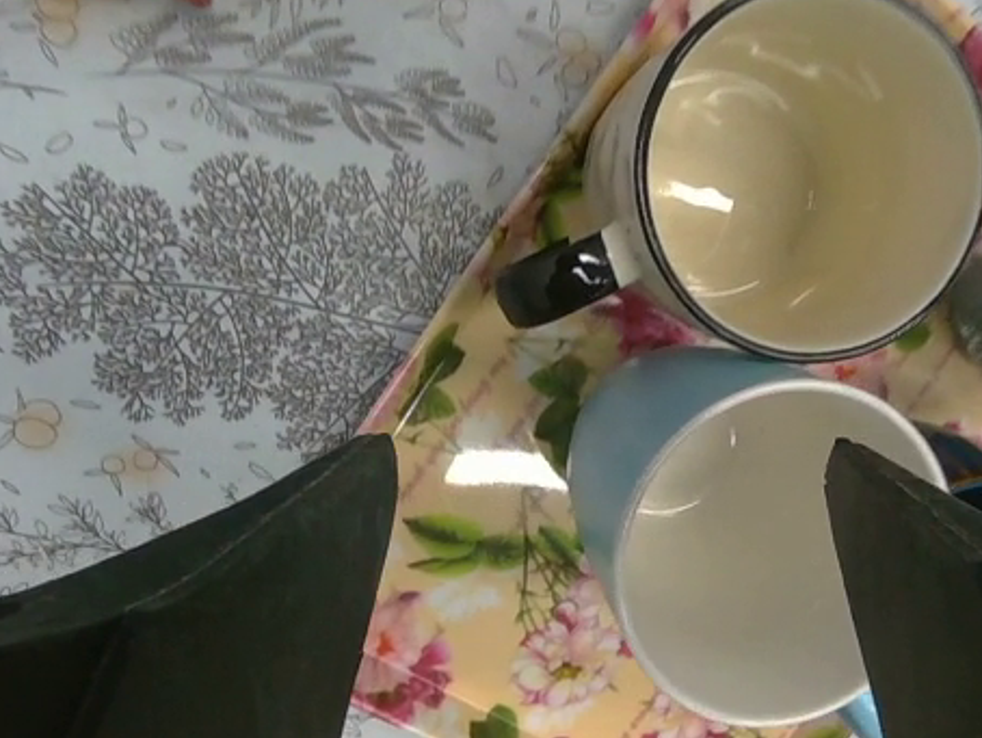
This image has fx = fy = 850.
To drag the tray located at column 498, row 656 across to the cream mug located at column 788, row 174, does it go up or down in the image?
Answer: up
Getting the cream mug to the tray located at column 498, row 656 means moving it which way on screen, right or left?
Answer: left
